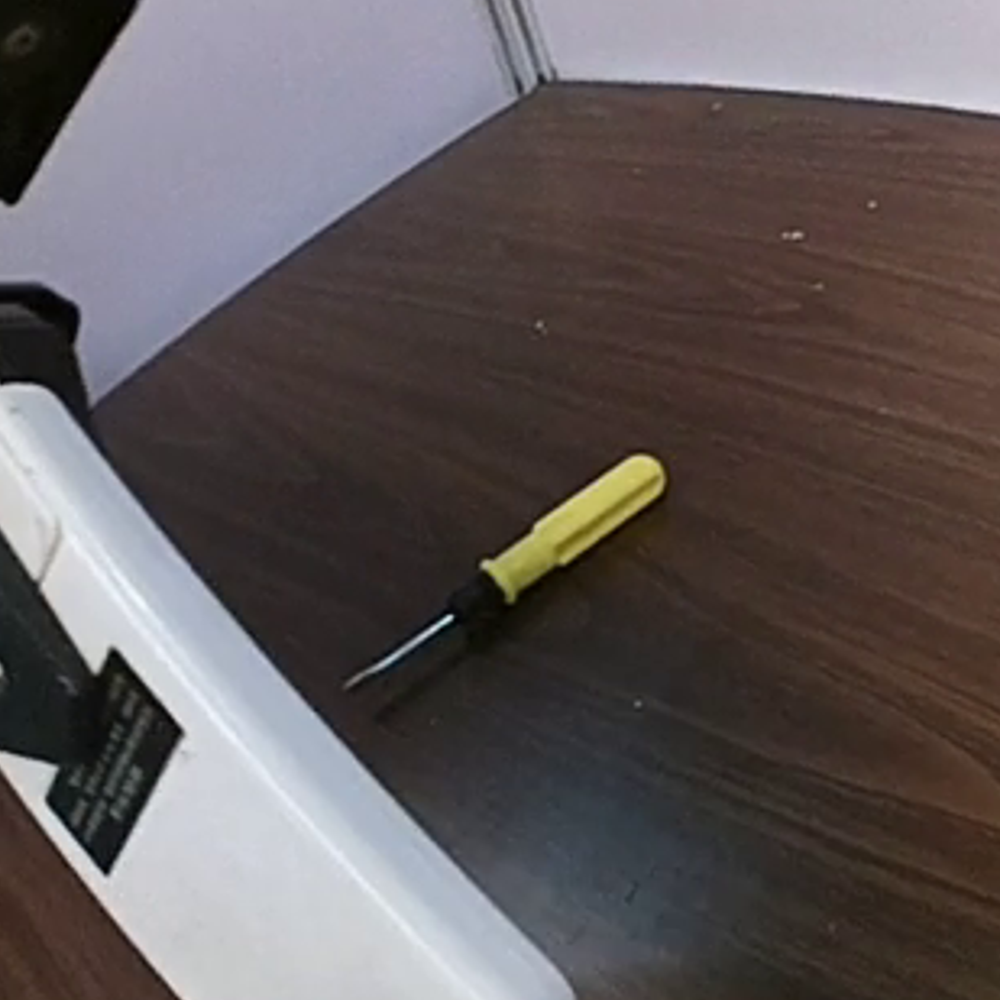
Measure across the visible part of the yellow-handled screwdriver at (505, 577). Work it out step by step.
Actual span: about 14.4 cm
Opposite edges: (356, 687), (659, 465)
Apparent span = sqrt((659 - 356)^2 + (687 - 465)^2) = 376 px
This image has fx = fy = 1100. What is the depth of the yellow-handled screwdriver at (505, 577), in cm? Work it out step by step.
Distance from the camera = focal length * actual span / apparent span = 1100 * 14.4 / 376 = 42.1 cm
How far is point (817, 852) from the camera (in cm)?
30.9
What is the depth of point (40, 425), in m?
0.145
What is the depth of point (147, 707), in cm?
13.7
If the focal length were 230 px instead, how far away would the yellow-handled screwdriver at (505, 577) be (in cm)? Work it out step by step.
Distance from the camera = focal length * actual span / apparent span = 230 * 14.4 / 376 = 8.8 cm
